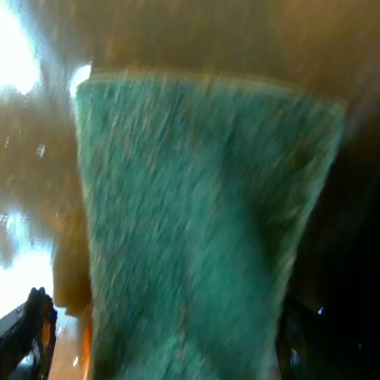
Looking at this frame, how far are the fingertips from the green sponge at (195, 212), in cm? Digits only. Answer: 3.2
